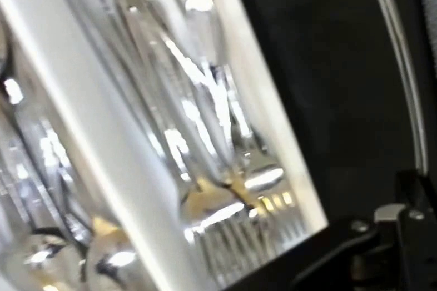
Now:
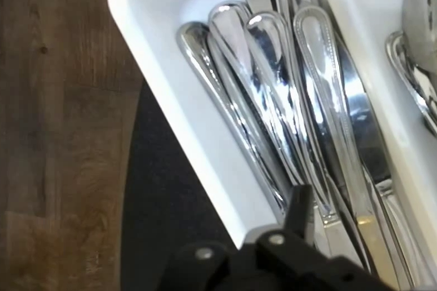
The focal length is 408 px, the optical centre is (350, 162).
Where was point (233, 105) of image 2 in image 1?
out of view
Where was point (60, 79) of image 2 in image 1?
out of view
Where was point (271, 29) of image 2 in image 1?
out of view
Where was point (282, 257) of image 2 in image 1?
on the gripper
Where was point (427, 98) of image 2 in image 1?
out of view
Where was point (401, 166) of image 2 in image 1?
out of view
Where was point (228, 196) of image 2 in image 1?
out of view
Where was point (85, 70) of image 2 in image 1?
out of view
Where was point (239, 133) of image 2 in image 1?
out of view
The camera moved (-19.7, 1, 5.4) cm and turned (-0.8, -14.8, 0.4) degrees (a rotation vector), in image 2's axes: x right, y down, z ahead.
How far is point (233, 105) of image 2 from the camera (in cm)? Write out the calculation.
Same point in image 1: out of view, so can't triangulate
Depth ≈ 22.0 cm
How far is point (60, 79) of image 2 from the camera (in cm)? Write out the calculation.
Same point in image 1: out of view, so can't triangulate
Depth ≈ 105.4 cm
